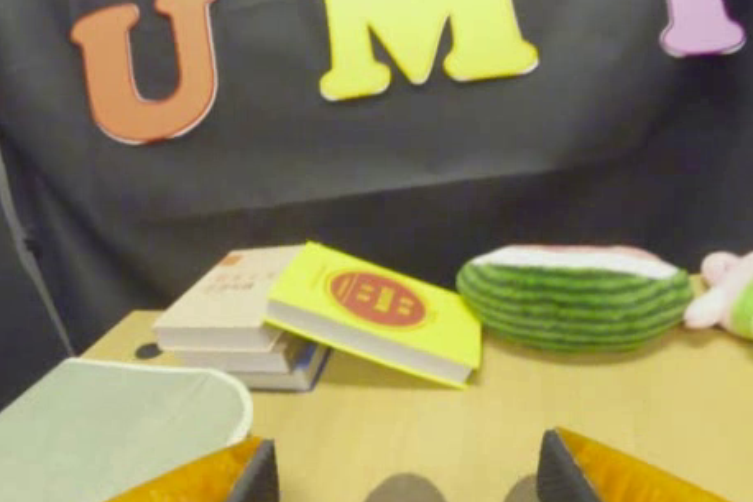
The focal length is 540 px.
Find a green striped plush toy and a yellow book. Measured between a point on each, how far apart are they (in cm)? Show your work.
Green striped plush toy: at (563, 298), depth ≈ 61.0 cm
Yellow book: at (344, 302), depth ≈ 65.8 cm
Difference across the image ≈ 26.0 cm
Depth difference = 65.8 − 61.0 = 4.8 cm
Straight-line distance = √(difference across the image² + depth difference²) = √(26.0² + 4.8²) = 26.4 cm
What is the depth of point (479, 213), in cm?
91.4
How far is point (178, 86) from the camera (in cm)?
89.6
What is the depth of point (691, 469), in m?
0.411
